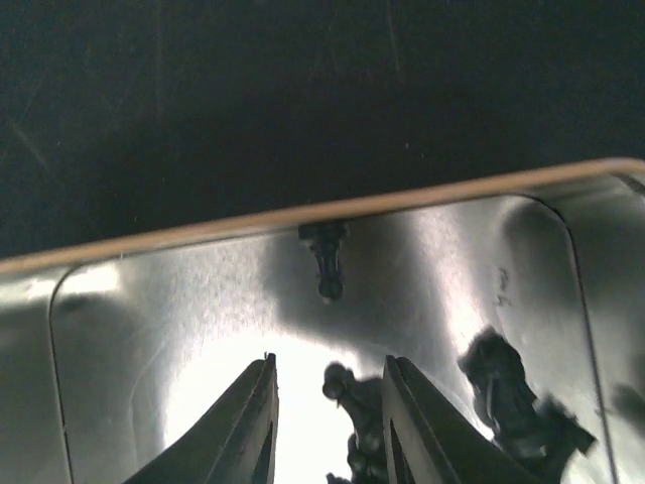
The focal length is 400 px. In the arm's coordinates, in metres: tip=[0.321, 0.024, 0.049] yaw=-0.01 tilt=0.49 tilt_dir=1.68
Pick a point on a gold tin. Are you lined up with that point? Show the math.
Gold tin: at (302, 212)
Spot straight below the gripper: (336, 346)
Offset right in the image ≈ -0.004 m
Offset up in the image ≈ 0.040 m
Image right, in the arm's axes = (cos(yaw), sin(yaw)) = (cos(-0.01), sin(-0.01)) = (1.000, -0.010)
Image up, in the arm's axes = (-sin(yaw), cos(yaw)) = (0.010, 1.000)
Move = offset right × image right + offset up × image up = -0.004 × (1.000, -0.010) + 0.040 × (0.010, 1.000) = (-0.004, 0.040) m
Target = tip + move = (0.321, 0.024) + (-0.004, 0.040) = (0.317, 0.064) m
Distance to move = √((-0.004)² + 0.040²) = 0.040 m
Lined up (within 0.02 m)? 0.040 ≥ 0.02, so no
